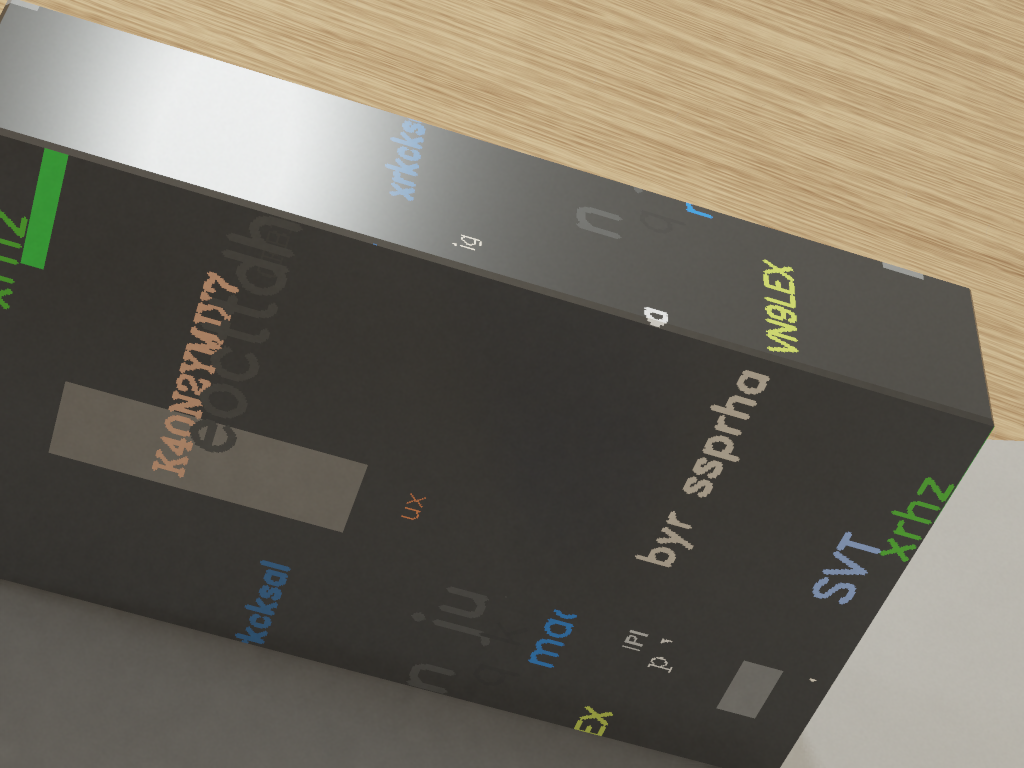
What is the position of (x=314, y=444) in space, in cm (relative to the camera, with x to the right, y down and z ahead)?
(-3.4, 1.0, 36.2)

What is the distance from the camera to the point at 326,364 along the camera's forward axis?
13.81 inches

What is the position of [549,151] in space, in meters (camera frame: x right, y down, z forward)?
(0.035, -0.215, 1.951)

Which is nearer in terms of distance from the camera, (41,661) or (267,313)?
(267,313)

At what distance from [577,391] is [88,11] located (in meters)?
1.619

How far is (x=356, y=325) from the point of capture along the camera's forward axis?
1.132 ft

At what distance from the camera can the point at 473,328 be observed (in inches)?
13.54

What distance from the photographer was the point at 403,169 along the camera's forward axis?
351 mm

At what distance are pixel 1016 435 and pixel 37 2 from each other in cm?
94.5

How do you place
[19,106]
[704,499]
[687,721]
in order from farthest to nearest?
[687,721] > [704,499] > [19,106]

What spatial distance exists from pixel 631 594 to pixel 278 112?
10.7cm

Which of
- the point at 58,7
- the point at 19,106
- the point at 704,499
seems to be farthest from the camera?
the point at 58,7

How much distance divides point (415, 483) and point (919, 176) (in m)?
1.827

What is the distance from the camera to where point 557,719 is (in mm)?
403

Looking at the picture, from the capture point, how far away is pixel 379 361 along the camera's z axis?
0.350 m

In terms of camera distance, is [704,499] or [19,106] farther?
[704,499]

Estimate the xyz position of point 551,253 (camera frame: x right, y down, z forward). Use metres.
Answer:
(0.006, -0.021, 0.346)

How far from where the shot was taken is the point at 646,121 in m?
2.043

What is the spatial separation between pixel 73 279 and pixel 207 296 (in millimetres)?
22

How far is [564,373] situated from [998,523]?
18.4 centimetres

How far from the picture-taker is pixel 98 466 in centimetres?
36.9

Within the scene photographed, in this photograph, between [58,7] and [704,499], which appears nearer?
[704,499]

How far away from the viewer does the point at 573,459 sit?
0.361 meters
